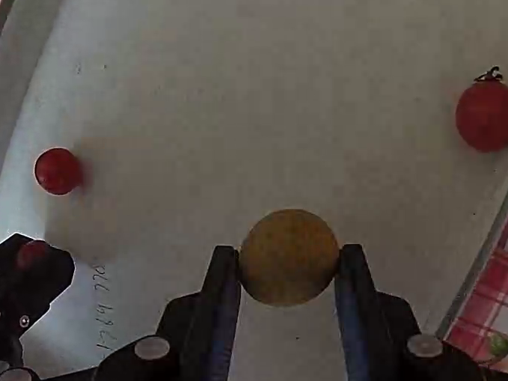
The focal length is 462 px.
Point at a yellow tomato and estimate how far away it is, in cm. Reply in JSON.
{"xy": [290, 256], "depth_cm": 10.9}
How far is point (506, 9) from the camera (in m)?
0.139
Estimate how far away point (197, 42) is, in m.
0.172
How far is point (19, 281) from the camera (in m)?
0.149
